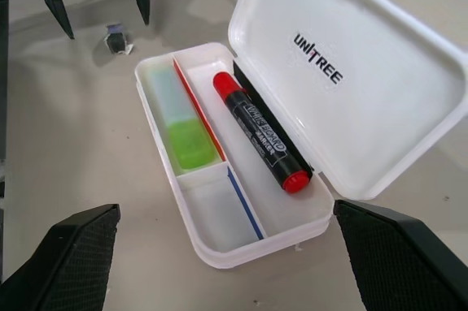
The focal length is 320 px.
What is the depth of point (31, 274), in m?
0.06
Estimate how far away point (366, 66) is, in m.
0.17
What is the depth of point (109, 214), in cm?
9.5
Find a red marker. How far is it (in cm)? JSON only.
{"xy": [260, 131], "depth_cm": 21.7}
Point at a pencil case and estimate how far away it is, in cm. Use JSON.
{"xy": [354, 96], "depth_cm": 17.7}
